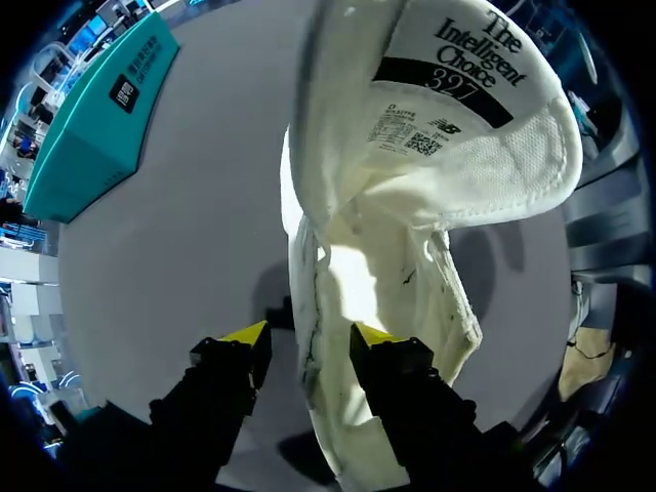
pixel (224, 288) depth value - 181 millimetres
pixel (226, 272) depth - 182 millimetres
pixel (217, 114) depth estimate - 207 millimetres
depth reading for pixel (268, 164) - 194 millimetres
depth order pixel (507, 260) vs pixel (211, 98) - farther - Pixel (211, 98)
pixel (347, 248) camera distance - 165 millimetres
